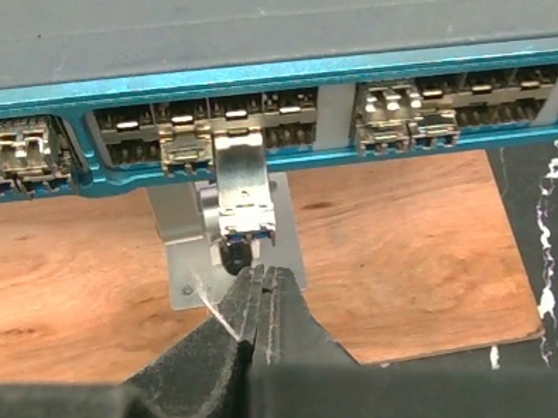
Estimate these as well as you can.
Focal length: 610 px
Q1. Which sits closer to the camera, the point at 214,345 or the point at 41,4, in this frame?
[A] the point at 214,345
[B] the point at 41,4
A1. A

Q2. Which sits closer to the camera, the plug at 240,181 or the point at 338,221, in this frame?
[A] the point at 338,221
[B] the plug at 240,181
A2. B

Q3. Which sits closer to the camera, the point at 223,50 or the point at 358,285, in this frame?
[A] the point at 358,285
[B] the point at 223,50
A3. B

